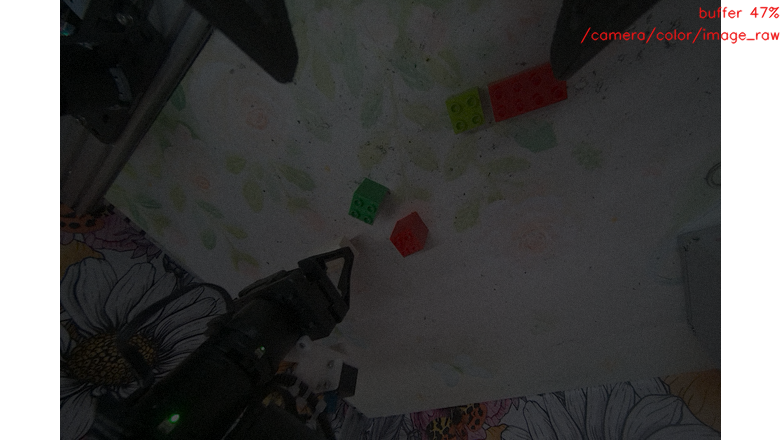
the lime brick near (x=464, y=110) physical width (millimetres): 30
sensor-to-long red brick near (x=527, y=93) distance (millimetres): 232
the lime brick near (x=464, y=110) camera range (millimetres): 247
